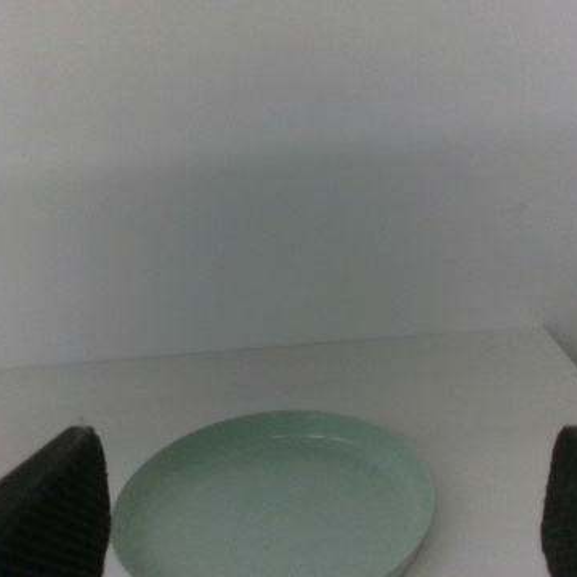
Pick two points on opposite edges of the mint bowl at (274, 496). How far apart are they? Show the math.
Physical size ≈ 19.2 cm
Opposite edges: (121, 493), (433, 493)
Size in the image = 433 - 121 = 312 px
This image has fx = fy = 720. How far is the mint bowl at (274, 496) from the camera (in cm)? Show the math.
Distance = focal length * physical size / size in the image = 720 * 19.2 / 312 = 44.3 cm
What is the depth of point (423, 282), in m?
0.655
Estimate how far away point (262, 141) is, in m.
0.612
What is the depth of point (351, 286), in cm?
65.7
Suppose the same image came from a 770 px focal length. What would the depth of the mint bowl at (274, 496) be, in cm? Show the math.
Distance = focal length * physical size / size in the image = 770 * 19.2 / 312 = 47.4 cm
